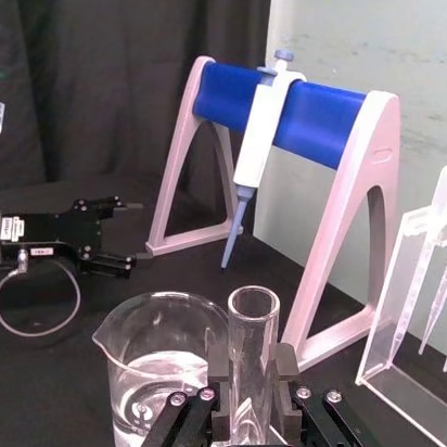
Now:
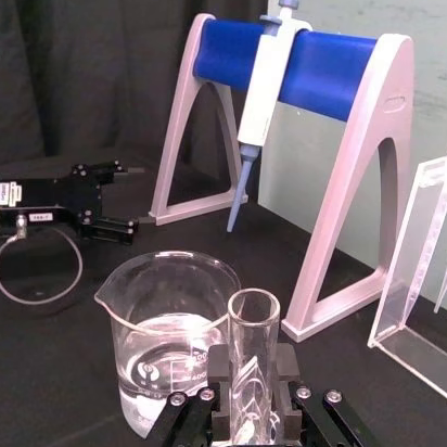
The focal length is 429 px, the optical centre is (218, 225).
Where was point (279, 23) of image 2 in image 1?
[274, 74]
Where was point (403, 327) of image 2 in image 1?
[389, 365]
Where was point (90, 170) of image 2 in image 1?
[90, 205]
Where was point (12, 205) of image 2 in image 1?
[14, 240]
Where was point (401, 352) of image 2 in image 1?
[388, 390]
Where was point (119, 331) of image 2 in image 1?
[114, 370]
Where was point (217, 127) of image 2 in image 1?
[215, 160]
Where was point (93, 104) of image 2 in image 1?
[95, 133]
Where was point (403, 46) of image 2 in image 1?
[389, 104]
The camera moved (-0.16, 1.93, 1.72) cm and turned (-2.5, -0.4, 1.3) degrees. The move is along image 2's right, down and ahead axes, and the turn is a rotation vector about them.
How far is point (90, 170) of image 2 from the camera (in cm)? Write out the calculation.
Match in image 1: (90, 205)
Lens distortion: small
Without the rotation = (90, 205) rotated by (2.5, 0.4, -1.3) degrees = (92, 189)
Disparity in y = 189 - 170 = 19 px
Pixels from centre = 189 - 225 = -36 px
Depth = (focal length * move down - pixels from centre * move ahead) / disparity = (429 * 1.93 - (-36) * 1.72) / 19 = (827.97 - (-61.92)) / 19 = 889.89 / 19 = 46.8 cm
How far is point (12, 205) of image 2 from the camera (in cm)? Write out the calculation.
Match in image 1: (14, 240)
Lens distortion: small
Without the rotation = (14, 240) rotated by (2.5, 0.4, -1.3) degrees = (18, 226)
Disparity in y = 226 - 205 = 21 px
Pixels from centre = 226 - 225 = 1 px
Depth = (focal length * move down - pixels from centre * move ahead) / disparity = (429 * 1.93 - 1 * 1.72) / 21 = (827.97 - 1.72) / 21 = 826.25 / 21 = 39.3 cm
